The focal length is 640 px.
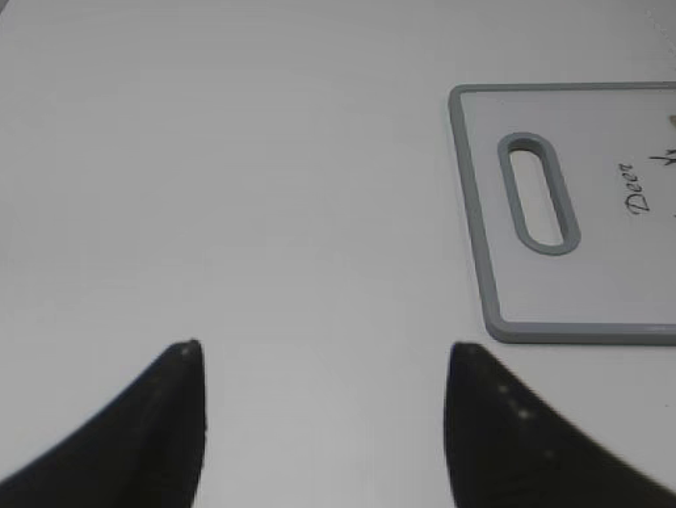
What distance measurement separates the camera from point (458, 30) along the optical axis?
0.577m

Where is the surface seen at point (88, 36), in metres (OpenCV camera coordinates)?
(-0.231, -0.202, 0.582)

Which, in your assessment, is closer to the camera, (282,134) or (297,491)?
(297,491)

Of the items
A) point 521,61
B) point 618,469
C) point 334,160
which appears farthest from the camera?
point 521,61

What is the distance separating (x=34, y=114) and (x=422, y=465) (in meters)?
0.405

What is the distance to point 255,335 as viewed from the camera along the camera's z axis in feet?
1.289

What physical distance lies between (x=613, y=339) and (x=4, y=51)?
1.802 feet

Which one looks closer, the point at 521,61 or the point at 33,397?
the point at 33,397

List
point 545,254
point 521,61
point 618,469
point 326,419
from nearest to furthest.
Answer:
point 618,469 < point 326,419 < point 545,254 < point 521,61

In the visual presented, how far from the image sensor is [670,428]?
1.175ft

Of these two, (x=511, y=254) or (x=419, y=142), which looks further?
(x=419, y=142)

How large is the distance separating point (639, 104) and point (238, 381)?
14.55 inches

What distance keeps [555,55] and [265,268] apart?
1.052 ft

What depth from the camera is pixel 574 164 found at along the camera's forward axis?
18.42 inches

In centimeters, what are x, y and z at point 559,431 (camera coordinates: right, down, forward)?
(2.9, 2.3, 8.8)

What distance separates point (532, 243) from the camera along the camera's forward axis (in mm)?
425

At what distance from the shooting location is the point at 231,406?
36.6cm

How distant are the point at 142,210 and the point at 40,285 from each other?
0.084 m

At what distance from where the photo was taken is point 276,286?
16.31 inches

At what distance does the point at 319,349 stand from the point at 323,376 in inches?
0.68

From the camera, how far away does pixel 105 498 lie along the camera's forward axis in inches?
2.82

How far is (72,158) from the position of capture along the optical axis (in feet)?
1.593

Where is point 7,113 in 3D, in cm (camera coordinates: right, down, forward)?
(-27.2, -11.6, 51.8)
